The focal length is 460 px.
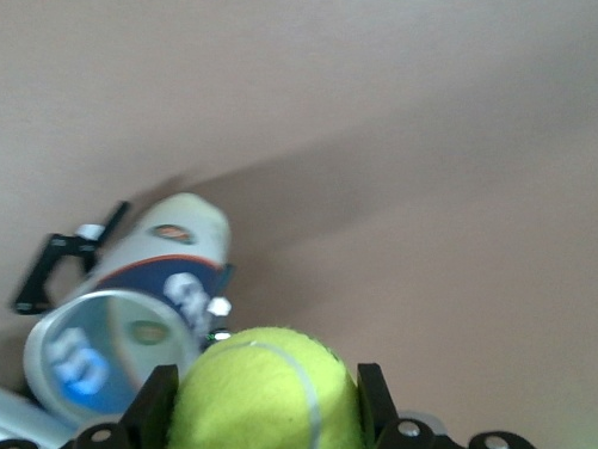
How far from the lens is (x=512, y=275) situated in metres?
0.441

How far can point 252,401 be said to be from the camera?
13.2 centimetres

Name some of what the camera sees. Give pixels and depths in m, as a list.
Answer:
- can (140, 308): 0.239 m
- ball (259, 416): 0.130 m

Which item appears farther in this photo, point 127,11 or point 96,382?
point 127,11

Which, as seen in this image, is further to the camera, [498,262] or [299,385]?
[498,262]

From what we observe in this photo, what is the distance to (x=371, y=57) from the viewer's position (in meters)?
0.368

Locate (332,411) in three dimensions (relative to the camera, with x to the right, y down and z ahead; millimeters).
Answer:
(10, 55, 137)

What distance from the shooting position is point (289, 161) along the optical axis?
390 millimetres

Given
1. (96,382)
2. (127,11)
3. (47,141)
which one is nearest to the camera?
(96,382)

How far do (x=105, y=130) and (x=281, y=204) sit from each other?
6.13 inches

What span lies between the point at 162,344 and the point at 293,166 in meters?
0.197

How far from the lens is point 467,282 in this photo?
0.440 meters

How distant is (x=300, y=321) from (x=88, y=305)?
23.8 centimetres

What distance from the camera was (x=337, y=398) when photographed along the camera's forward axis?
141mm

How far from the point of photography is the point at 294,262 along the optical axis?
0.420 metres

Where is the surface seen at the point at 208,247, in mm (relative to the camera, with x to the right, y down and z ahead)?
(-58, 15, 296)

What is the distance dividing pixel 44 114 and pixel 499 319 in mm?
449

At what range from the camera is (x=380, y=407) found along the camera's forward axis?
0.411 feet
